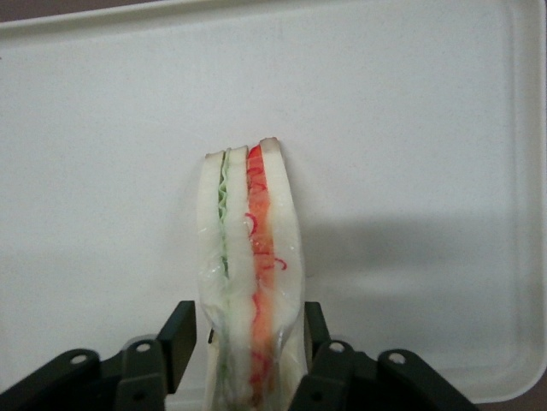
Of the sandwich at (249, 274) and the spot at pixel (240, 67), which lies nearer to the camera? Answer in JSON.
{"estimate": "sandwich at (249, 274)"}
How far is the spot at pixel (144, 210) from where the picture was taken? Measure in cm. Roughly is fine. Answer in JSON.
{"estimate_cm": 22}
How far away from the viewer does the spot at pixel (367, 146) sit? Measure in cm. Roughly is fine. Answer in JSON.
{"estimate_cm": 20}
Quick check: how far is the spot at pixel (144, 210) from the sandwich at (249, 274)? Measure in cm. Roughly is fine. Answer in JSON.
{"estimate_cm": 10}
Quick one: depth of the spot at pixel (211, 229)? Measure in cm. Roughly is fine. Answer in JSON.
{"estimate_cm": 16}
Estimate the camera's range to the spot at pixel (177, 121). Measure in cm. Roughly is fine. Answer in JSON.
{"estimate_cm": 21}
